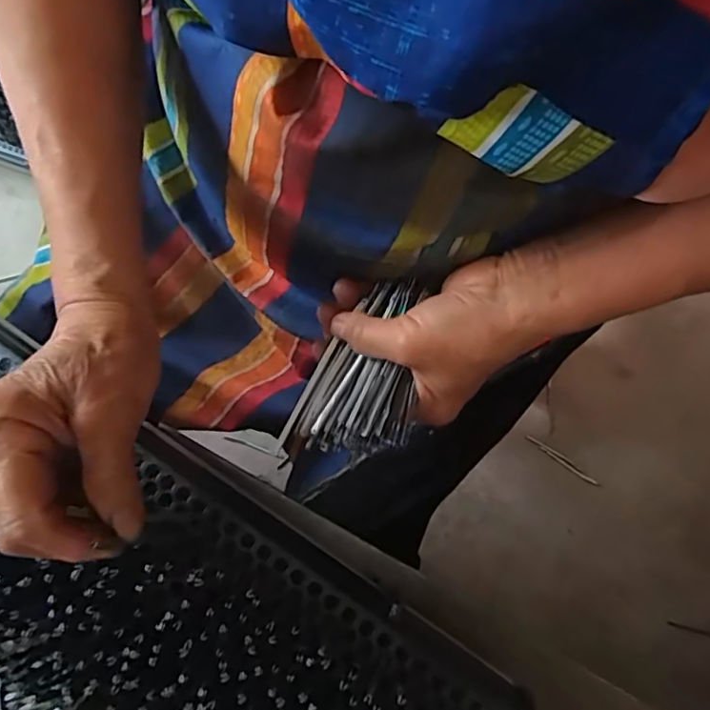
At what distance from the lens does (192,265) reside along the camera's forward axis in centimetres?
45.8

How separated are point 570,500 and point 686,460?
7.62 inches

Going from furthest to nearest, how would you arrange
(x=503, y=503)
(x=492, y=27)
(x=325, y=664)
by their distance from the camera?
(x=503, y=503), (x=325, y=664), (x=492, y=27)

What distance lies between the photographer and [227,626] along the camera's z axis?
0.991ft

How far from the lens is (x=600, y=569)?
891 mm

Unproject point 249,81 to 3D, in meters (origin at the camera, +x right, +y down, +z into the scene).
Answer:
(-0.048, -0.123, 0.264)

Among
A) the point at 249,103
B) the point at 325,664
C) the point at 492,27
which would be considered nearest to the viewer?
the point at 492,27

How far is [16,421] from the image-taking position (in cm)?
24.1

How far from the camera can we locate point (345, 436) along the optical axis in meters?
0.31

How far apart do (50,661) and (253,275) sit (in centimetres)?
25.6

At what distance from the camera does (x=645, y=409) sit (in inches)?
36.48

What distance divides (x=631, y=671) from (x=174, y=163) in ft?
2.93

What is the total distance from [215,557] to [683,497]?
83.1 cm

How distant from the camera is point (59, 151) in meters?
0.29

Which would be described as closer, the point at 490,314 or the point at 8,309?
the point at 490,314

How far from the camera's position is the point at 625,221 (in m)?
0.29

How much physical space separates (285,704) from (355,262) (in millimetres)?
233

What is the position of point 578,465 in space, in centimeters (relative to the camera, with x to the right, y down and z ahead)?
(35.8, 17.6, 93.2)

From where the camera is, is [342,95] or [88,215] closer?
[342,95]

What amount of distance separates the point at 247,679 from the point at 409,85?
0.28 meters

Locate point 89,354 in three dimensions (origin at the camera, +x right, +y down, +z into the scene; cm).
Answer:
(-11.7, -0.1, 26.1)

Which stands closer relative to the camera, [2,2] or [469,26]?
[469,26]

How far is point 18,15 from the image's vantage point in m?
0.28
